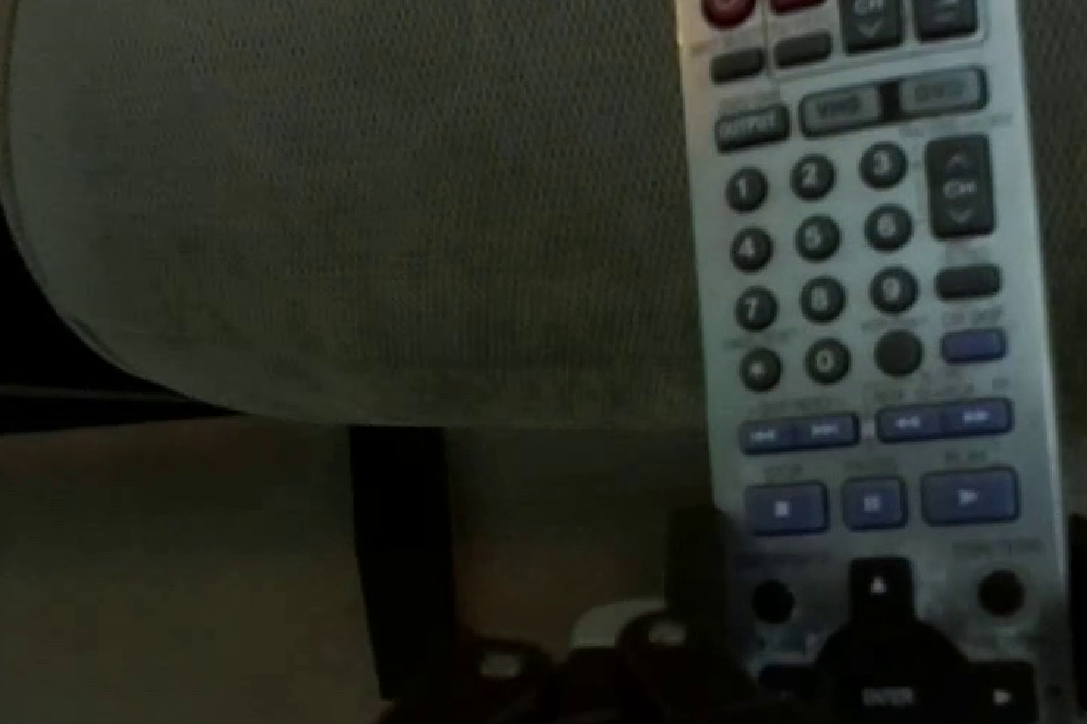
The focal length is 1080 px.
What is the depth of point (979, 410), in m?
0.154
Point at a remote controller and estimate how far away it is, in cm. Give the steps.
Position in the image: (845, 6)
Endpoints: (705, 375), (1048, 347)
Apparent span = sqrt((1048 - 705)^2 + (375 - 347)^2) = 344 px
Real span: about 5.1 cm
Depth = focal length * real span / apparent span = 1080 * 5.1 / 344 = 16.0 cm
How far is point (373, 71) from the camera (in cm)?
32.3
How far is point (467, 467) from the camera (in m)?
1.059
